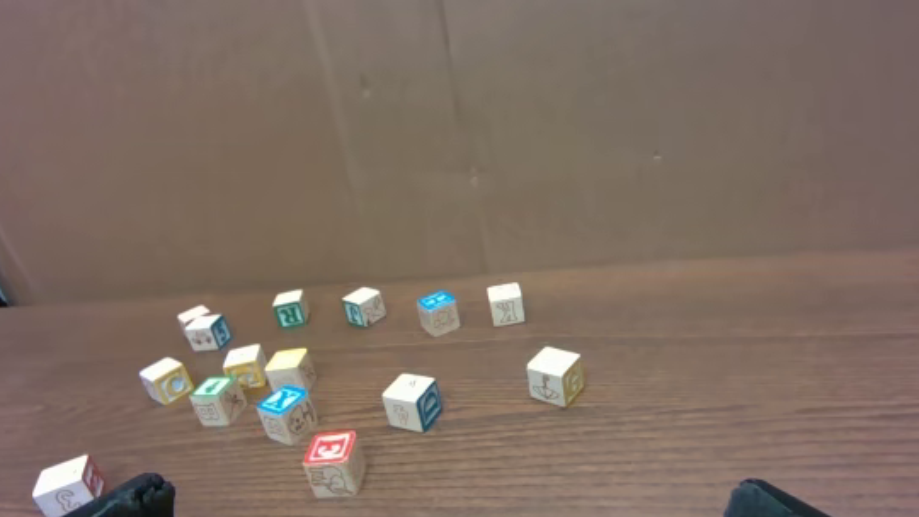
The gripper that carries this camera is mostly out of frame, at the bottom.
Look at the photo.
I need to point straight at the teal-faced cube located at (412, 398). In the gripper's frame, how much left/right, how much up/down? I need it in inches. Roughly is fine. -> 1 in left, 6 in down
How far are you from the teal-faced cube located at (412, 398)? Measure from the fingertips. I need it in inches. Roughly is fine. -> around 12 in
